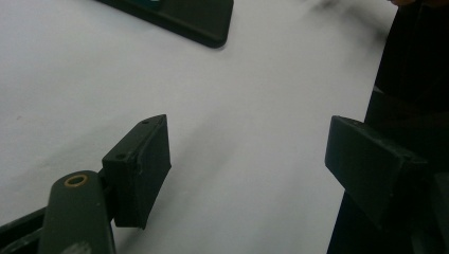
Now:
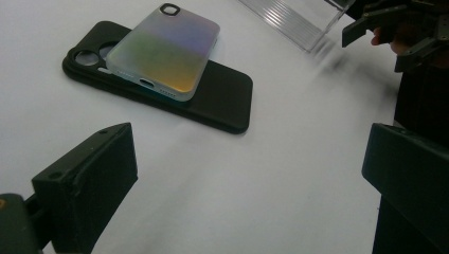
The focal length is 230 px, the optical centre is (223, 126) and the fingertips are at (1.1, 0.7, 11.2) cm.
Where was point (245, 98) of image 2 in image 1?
[223, 9]
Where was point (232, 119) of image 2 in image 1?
[208, 27]
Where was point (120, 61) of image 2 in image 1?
out of view
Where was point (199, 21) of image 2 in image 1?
out of view
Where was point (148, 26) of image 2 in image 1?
out of view
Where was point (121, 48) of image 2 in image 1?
out of view
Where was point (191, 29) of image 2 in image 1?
out of view
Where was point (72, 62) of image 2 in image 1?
out of view
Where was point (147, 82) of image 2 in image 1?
out of view
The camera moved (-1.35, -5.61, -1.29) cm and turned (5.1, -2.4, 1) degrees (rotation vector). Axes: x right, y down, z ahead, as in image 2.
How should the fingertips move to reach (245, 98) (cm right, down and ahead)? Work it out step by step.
In image 1: (223, 9)
Lens distortion: small
Corrected for the turn = (223, 9) rotated by (-5.1, 2.4, -1) degrees = (231, 34)
Disparity in y = 34 - 98 = -64 px
Pixels from centre = 34 - 126 = -92 px
Depth = (focal length * move down - pixels from centre * move ahead) / disparity = (230 * (-5.61) - (-92) * (-1.29)) / (-64) = (-1290.3 - 118.68) / (-64) = -1408.98 / (-64) = 22.0 cm
Right of the camera = (x - centre x) * depth / focal length = (245 - 223) * 22.0 / 230 = 2.1 cm
Down from the camera = (y - centre y) * depth / focal length = (98 - 126) * 22.0 / 230 = -2.7 cm
Offset = (right, down, depth) - fingertips = (2.1, -2.7, 22.0) - (1.1, 0.7, 11.2) = (1.0, -3.4, 10.8) cm
Between the fingers? no
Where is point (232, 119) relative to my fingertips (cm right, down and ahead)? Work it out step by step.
In image 1: (208, 27)
Lens distortion: small
Corrected for the turn = (208, 27) rotated by (-5.1, 2.4, -1) degrees = (217, 51)
Disparity in y = 51 - 119 = -68 px
Pixels from centre = 51 - 126 = -75 px
Depth = (focal length * move down - pixels from centre * move ahead) / disparity = (230 * (-5.61) - (-75) * (-1.29)) / (-68) = (-1290.3 - 96.75) / (-68) = -1387.05 / (-68) = 20.4 cm
Right of the camera = (x - centre x) * depth / focal length = (232 - 223) * 20.4 / 230 = 0.8 cm
Down from the camera = (y - centre y) * depth / focal length = (119 - 126) * 20.4 / 230 = -0.6 cm
Offset = (right, down, depth) - fingertips = (0.8, -0.6, 20.4) - (1.1, 0.7, 11.2) = (-0.3, -1.3, 9.2) cm
Between the fingers? no
